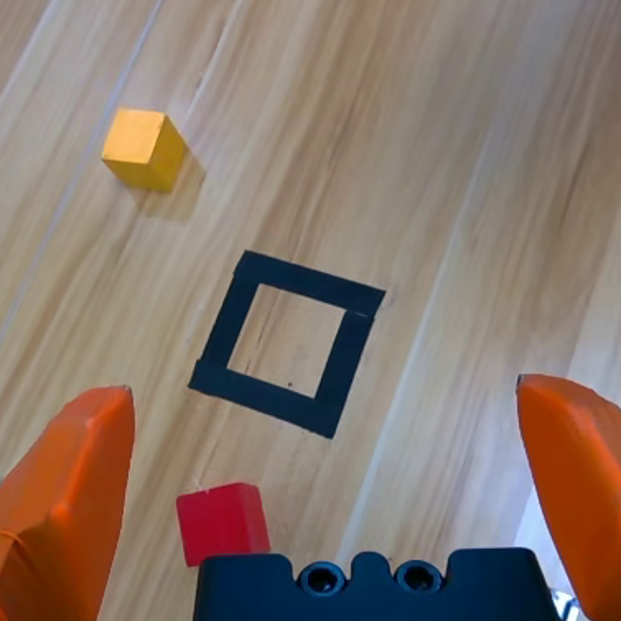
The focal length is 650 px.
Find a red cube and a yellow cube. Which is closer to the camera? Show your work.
Red cube: at (219, 519), depth: about 36.4 cm
Yellow cube: at (144, 152), depth: about 43.9 cm
Depths: 36.4 < 43.9
Answer: red cube
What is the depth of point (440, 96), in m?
0.446
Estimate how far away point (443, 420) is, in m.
0.391
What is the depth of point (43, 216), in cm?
49.1
